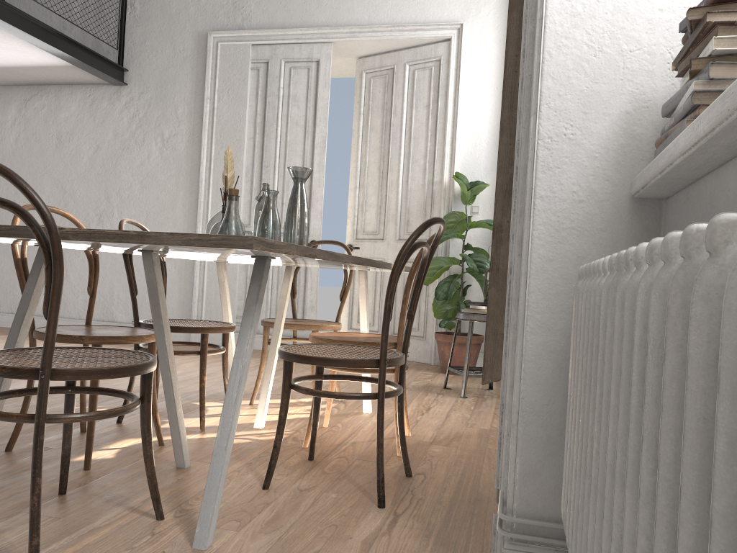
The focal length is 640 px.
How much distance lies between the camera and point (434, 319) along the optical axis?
18.0 ft

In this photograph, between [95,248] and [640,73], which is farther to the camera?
[95,248]

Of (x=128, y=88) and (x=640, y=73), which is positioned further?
(x=128, y=88)

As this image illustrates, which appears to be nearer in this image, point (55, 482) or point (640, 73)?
point (640, 73)

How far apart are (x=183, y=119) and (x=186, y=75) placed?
0.42 m

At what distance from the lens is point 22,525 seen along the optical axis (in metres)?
1.68

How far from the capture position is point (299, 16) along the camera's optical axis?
19.1 feet

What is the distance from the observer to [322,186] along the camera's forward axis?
577 centimetres

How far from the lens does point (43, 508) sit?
1802 mm

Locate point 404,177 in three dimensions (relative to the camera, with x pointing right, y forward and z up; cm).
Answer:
(32, 577, 94)

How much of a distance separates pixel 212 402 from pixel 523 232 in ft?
7.82

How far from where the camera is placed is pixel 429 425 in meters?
3.14

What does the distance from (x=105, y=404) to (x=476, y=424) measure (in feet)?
6.13

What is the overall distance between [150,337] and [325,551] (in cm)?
111

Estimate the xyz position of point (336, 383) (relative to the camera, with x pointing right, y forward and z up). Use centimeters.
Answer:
(-18, 362, -57)

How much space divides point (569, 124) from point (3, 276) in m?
6.62

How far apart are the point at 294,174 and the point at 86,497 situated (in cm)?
148

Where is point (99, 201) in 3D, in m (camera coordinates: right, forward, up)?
(-2.64, 6.28, 0.79)

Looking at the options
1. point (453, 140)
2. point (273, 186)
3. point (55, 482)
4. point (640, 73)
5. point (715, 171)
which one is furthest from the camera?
point (273, 186)

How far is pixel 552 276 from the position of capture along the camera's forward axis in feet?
4.63

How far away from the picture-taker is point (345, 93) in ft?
147

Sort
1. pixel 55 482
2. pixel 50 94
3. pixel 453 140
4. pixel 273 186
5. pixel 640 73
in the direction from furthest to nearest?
1. pixel 50 94
2. pixel 273 186
3. pixel 453 140
4. pixel 55 482
5. pixel 640 73

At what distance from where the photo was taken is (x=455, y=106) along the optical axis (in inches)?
215
